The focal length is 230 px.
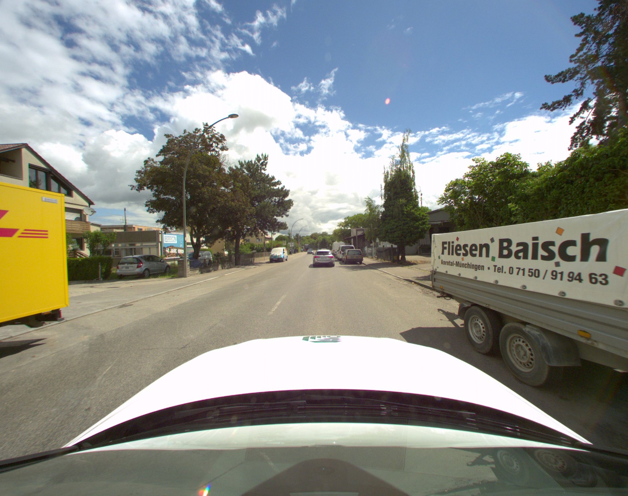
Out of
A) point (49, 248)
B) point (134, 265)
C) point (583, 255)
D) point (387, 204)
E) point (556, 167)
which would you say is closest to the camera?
point (583, 255)

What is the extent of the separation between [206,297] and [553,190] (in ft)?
33.8

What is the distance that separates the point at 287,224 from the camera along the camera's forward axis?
1207 inches

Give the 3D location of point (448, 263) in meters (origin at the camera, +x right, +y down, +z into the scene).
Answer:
(2.25, 0.29, 4.06)

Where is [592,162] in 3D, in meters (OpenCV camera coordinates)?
(5.66, -1.71, 4.85)

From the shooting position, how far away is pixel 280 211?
27.0 metres

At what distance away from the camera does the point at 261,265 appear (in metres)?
25.4

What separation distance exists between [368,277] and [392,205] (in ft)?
32.9

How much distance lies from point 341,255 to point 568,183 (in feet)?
72.9

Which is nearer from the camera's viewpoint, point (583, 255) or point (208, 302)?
point (583, 255)

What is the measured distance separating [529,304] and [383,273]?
1156 centimetres

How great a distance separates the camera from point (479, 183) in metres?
11.2

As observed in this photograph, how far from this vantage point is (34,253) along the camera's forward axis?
160 inches

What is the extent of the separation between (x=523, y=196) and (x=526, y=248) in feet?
20.1

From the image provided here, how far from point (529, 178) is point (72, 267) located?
1194 cm

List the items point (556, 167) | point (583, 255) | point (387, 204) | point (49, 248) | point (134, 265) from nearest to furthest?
point (583, 255) → point (49, 248) → point (556, 167) → point (134, 265) → point (387, 204)

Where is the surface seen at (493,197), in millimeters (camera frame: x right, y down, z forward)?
(8094, -2238, 10843)

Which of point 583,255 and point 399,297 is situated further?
point 399,297

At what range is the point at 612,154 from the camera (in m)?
4.61

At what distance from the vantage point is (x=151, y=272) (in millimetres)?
16999

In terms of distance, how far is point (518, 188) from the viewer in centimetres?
728

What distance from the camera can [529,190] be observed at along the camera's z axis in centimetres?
647
